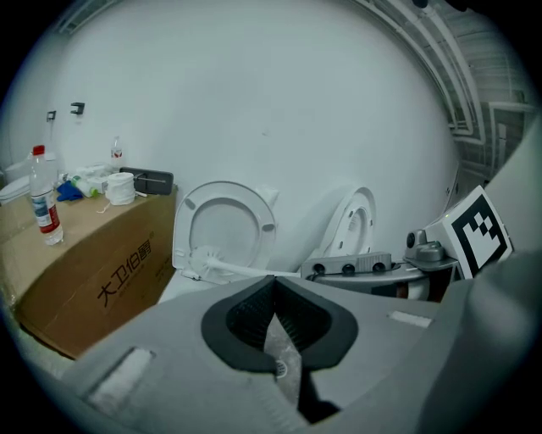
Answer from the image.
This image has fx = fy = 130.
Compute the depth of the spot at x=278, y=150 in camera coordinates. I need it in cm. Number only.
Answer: 60.7
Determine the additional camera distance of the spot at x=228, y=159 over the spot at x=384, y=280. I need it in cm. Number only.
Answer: 51.7
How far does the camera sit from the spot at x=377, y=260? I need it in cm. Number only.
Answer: 9.8
